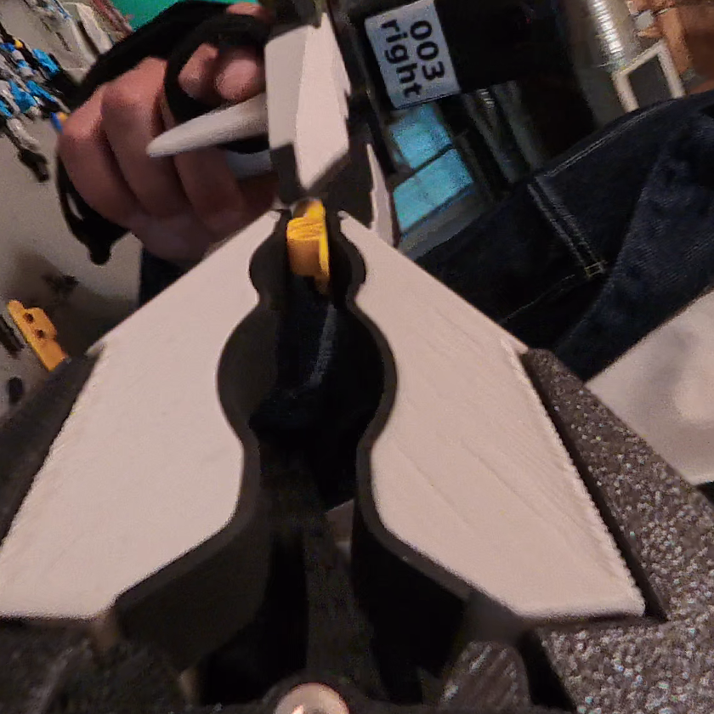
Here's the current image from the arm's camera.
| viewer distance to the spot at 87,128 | 23.5 cm |
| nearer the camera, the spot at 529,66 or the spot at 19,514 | The spot at 19,514 |
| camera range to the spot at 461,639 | 7.3 cm |
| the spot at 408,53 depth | 26.5 cm |
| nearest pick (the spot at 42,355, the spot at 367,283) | The spot at 367,283 |
